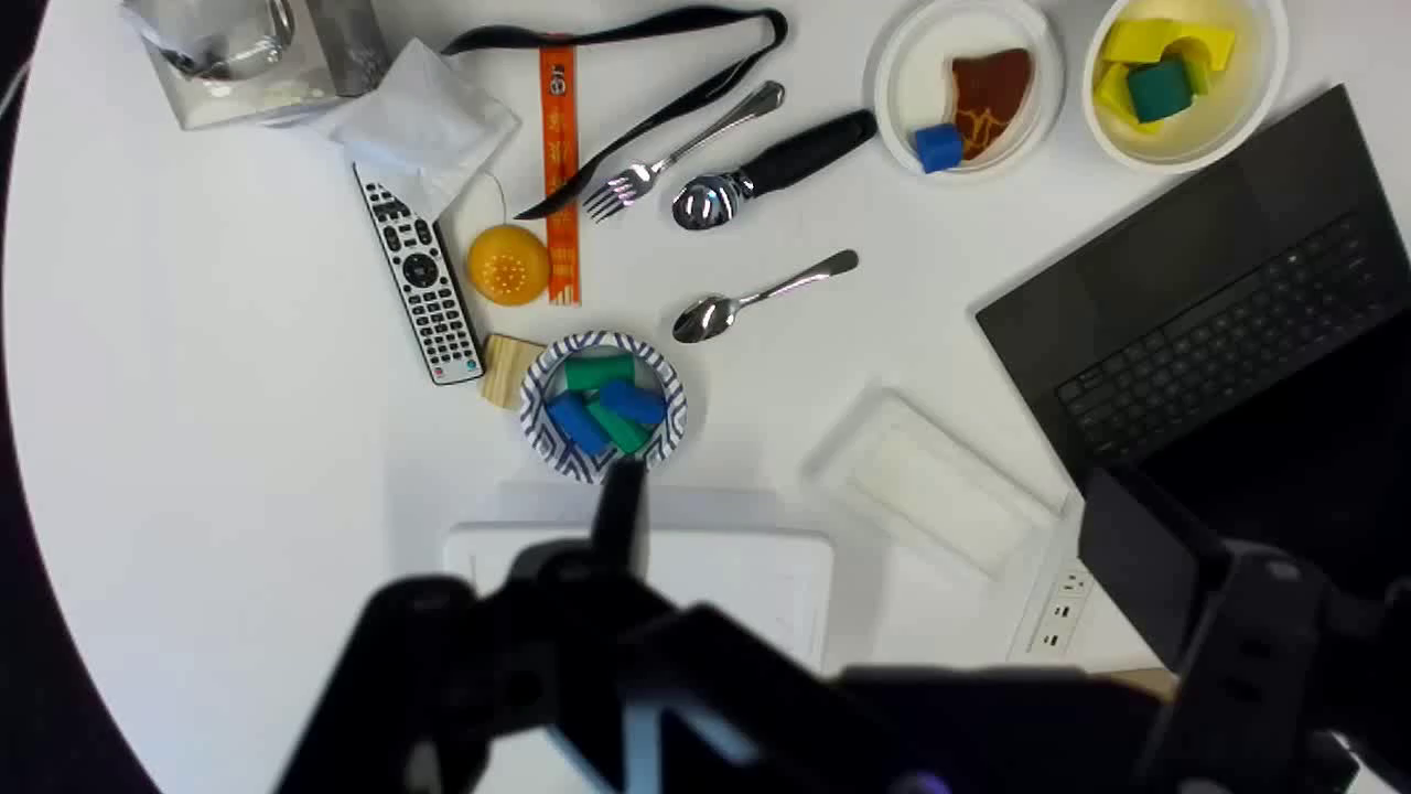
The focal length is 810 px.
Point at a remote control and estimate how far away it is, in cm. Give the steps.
Position in the image: (419, 270)
Endpoints: (394, 195), (463, 380)
Size in pixels = sqrt((463 - 394)^2 + (380 - 195)^2) = 197 px
Actual size: about 16.9 cm
Distance = focal length * actual size / size in pixels = 810 * 16.9 / 197 = 69.5 cm
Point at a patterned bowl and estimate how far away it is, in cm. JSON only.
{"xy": [535, 412], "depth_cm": 75.6}
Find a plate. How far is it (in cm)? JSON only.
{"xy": [918, 77], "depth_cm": 65.9}
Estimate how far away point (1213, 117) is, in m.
0.647
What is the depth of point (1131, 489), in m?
0.143
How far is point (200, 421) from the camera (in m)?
0.768
